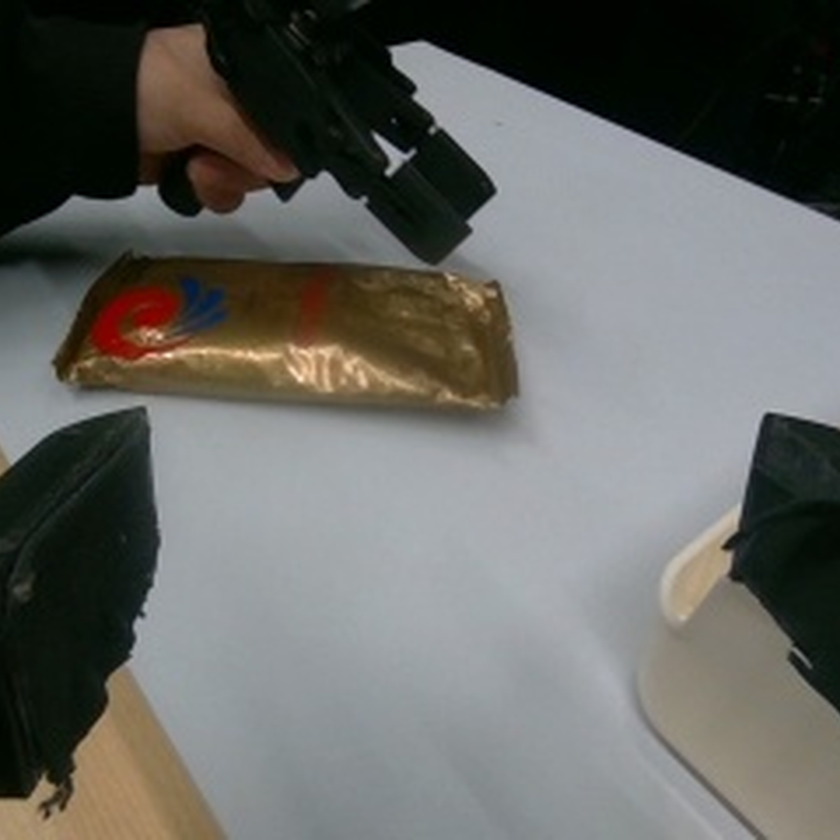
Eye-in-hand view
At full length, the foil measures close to 19.7 cm.
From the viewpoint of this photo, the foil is 33.1 cm away.
